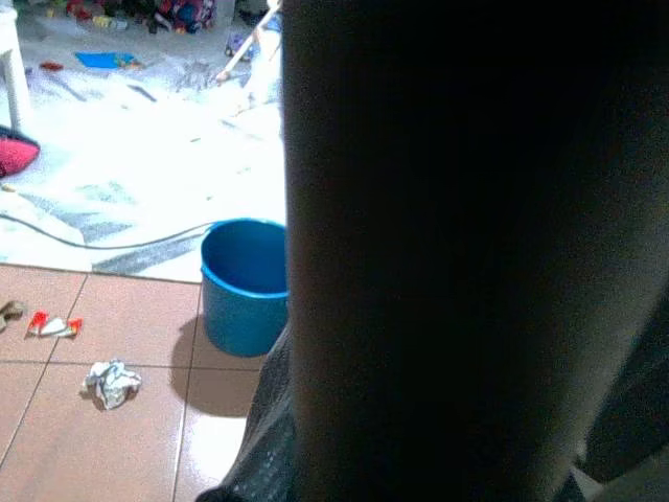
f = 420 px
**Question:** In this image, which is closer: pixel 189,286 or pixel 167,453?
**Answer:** Pixel 167,453.

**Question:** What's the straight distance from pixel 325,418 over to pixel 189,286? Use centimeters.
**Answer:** Roughly 114.9 cm.

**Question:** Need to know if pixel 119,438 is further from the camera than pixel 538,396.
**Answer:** Yes.

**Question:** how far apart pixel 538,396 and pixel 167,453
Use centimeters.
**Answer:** Roughly 90.5 cm.

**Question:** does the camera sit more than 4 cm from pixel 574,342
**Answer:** Yes.

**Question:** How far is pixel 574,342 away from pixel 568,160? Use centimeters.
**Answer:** Roughly 2.7 cm.

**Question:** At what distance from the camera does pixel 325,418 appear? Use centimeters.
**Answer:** Roughly 7.7 cm.

